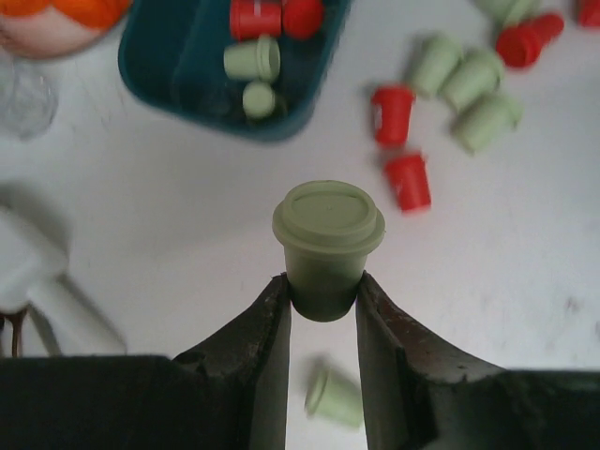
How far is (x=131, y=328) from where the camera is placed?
1.072ft

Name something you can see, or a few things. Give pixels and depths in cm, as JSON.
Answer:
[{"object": "pale green capsule", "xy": [327, 225], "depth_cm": 10.8}]

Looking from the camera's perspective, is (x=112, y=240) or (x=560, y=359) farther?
(x=112, y=240)

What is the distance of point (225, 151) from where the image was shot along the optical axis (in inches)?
12.97

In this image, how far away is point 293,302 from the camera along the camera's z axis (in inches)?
5.28

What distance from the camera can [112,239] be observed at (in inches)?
13.31

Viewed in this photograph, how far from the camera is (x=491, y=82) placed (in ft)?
0.909

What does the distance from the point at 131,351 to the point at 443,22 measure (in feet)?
1.297

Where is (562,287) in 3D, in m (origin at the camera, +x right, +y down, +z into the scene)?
(0.200, 0.046, 0.277)

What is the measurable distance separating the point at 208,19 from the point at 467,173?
0.888 feet

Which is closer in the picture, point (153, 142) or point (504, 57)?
point (504, 57)

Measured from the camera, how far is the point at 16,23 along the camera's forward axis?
359mm

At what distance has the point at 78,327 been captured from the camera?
1.032 feet

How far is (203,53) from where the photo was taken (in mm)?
336

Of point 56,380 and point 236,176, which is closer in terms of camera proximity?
point 56,380

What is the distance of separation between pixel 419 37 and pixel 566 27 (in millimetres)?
115

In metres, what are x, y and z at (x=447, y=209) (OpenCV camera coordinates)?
(0.119, -0.014, 0.296)

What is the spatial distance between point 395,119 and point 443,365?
24.6cm
